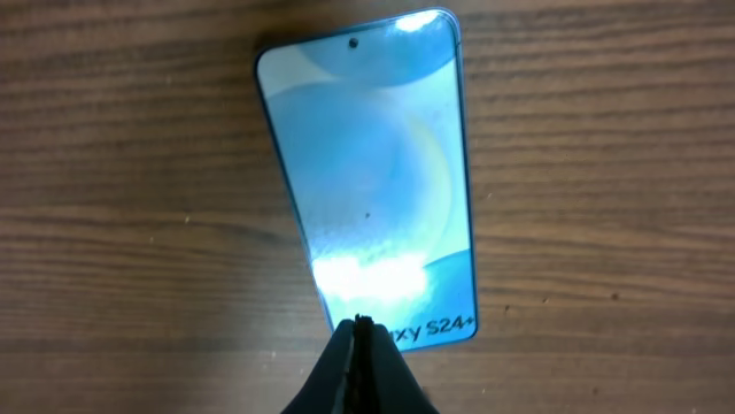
**How far does the surface at 239,373 sit from the surface at 90,85 in inches?**
About 6.1 in

**Taking depth into account, what's the distance between the surface at 539,36 and the surface at 209,179 in inches?**
About 5.7 in

**How far from the camera would you say the surface at 539,36 is in inches?**
About 5.6 in

